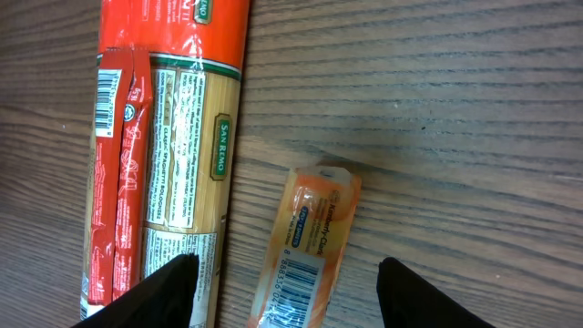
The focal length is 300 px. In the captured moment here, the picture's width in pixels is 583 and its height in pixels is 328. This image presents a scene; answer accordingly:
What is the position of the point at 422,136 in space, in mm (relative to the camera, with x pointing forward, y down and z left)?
(140, -13, -63)

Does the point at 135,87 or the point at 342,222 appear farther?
the point at 135,87

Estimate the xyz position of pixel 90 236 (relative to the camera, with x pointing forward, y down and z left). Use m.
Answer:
(0.147, 0.037, 0.099)

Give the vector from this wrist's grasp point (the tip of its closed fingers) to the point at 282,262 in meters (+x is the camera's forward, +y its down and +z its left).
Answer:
(0.008, 0.000, 0.002)

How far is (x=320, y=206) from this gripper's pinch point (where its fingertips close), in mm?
23

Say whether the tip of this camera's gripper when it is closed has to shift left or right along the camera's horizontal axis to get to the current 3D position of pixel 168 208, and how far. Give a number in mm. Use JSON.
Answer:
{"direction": "left", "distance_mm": 57}

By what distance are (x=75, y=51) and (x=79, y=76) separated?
1.8 centimetres

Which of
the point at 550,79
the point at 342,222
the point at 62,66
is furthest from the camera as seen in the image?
the point at 62,66

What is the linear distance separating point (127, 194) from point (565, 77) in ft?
0.653

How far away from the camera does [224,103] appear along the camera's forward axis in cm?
14.7

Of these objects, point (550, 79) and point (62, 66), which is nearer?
point (550, 79)

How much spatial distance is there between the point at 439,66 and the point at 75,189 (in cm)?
23.4

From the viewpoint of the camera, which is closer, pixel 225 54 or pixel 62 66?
pixel 225 54

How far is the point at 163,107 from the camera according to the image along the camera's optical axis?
13.9 centimetres

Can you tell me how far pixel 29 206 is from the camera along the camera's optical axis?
0.211m

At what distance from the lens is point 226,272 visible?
0.169 metres

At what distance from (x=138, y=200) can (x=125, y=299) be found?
8.2cm

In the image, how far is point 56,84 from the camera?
0.669ft

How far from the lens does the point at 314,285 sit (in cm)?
10.1

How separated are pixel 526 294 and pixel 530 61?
0.102 m

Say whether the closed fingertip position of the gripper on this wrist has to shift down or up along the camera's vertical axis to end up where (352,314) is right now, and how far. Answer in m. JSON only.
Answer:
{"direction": "down", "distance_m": 0.042}

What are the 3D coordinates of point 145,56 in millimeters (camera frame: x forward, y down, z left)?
(136, -50, 67)

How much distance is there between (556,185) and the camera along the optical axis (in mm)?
126

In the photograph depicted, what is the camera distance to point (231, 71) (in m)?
0.148

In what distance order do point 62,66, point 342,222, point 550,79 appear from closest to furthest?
point 342,222
point 550,79
point 62,66

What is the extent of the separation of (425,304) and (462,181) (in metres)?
0.090

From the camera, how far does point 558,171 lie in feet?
0.411
